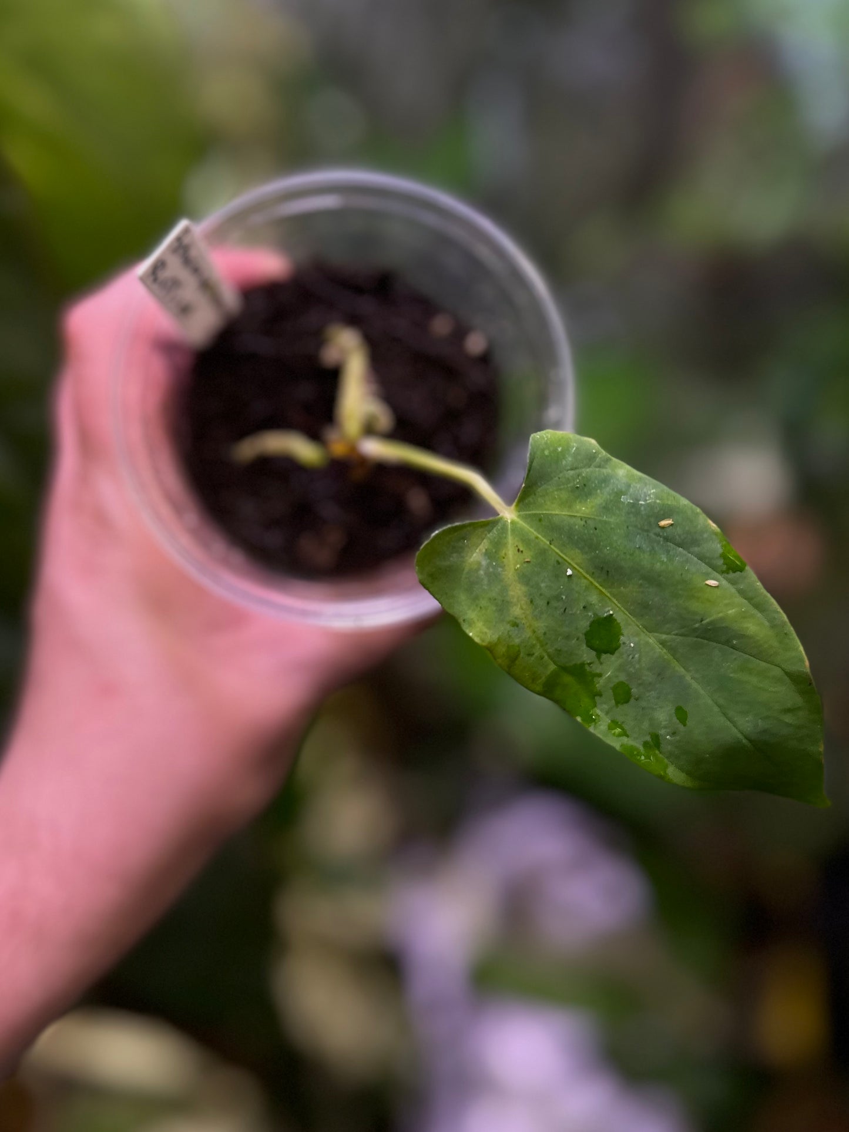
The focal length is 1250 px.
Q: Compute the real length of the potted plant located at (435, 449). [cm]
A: around 16.9 cm
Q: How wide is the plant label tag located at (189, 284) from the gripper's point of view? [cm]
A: around 1.2 cm
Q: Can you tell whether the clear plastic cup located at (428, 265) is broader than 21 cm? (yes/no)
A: no
